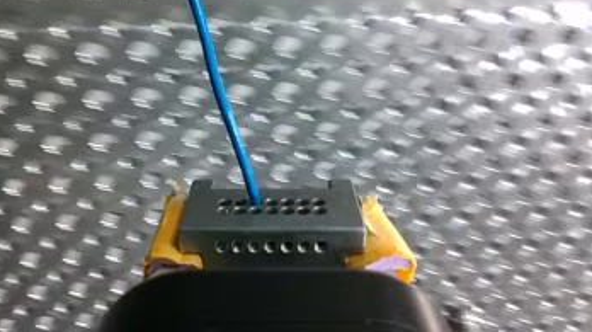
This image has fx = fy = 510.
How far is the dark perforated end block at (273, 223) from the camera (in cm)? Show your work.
Real size ≈ 4.1 cm
Endpoints: (181, 223), (363, 223)
Apparent size = 363 − 181 = 182 px
Depth = focal length × real size / apparent size = 510 × 4.1 / 182 = 11.5 cm
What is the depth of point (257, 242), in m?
0.116
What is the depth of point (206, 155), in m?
0.232
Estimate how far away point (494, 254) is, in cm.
26.9
